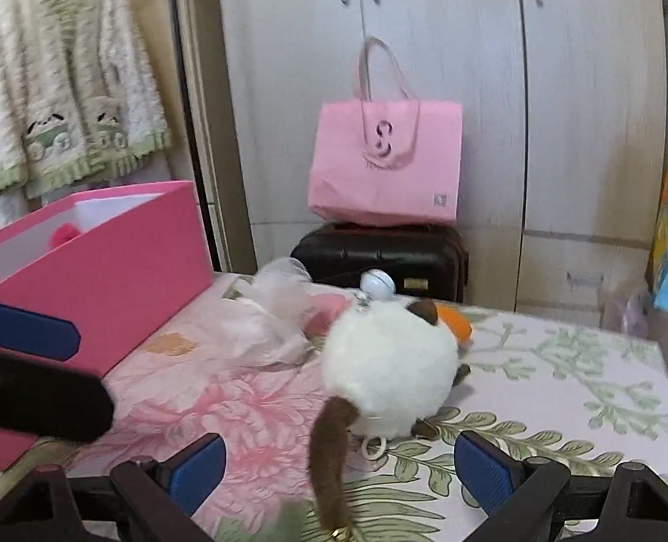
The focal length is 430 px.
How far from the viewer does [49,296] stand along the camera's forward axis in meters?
0.250

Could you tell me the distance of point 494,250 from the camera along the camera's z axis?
0.999 metres

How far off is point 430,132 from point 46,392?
85.5cm

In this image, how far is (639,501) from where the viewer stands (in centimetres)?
6.4

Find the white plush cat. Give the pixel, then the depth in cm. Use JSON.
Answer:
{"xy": [388, 372], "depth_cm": 20.5}

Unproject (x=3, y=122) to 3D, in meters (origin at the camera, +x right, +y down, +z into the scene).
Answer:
(-0.765, -0.390, 0.757)

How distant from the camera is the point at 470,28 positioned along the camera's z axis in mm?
809

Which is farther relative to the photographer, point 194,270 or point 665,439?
point 194,270

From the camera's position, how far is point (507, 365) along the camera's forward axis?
0.280 metres

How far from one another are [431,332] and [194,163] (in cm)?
79.7

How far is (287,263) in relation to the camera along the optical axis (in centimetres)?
32.1

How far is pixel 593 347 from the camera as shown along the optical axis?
29.2 centimetres

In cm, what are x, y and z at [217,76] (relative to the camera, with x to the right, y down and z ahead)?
(-35.1, -61.1, 120.9)

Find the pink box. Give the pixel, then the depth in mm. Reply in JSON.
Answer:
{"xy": [100, 285], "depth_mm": 295}

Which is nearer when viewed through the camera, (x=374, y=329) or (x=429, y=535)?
(x=429, y=535)

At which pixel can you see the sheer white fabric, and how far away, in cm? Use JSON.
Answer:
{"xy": [269, 314], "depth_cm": 29.7}

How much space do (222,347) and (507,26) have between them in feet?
2.894

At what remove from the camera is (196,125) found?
47.74 inches

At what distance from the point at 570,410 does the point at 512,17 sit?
34.40 inches

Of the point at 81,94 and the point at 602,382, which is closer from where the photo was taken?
the point at 602,382

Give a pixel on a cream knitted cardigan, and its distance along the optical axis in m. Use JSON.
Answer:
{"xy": [65, 82], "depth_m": 0.884}
